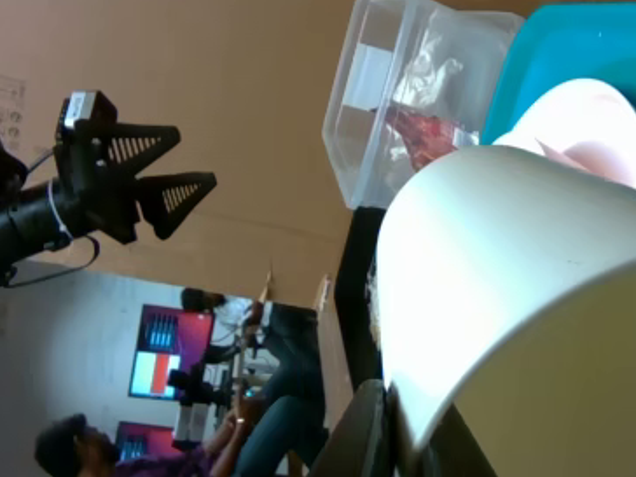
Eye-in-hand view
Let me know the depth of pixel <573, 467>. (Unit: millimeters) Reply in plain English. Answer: Along the camera's viewing axis, pixel <573, 467> is 125 mm out.
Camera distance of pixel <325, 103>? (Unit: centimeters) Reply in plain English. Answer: In camera coordinates, pixel <325, 103> has a depth of 97.5 cm.
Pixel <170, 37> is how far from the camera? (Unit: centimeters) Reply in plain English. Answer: The camera sees pixel <170, 37> at a depth of 92.2 cm.
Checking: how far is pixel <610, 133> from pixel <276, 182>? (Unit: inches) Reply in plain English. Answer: The real-world distance between pixel <610, 133> and pixel <276, 182> is approximately 31.2 in.
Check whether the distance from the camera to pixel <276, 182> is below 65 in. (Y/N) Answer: Y
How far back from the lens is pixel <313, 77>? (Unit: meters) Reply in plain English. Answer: The camera is separated from pixel <313, 77> by 0.955 m.
